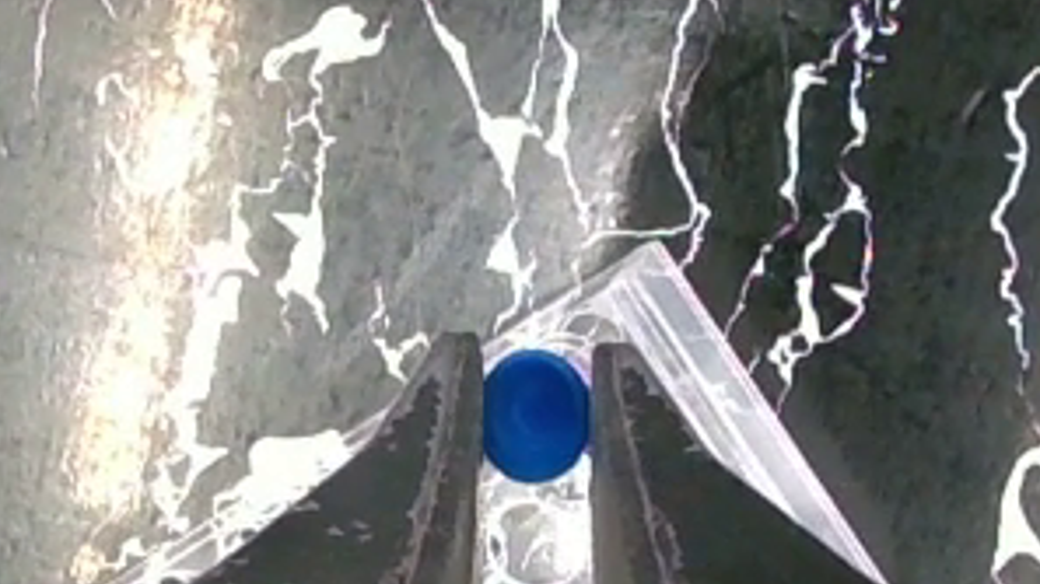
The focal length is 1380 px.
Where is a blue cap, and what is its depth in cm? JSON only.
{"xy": [534, 393], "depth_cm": 14.9}
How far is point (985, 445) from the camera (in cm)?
22.7
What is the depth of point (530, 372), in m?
0.150
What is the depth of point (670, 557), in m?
0.091
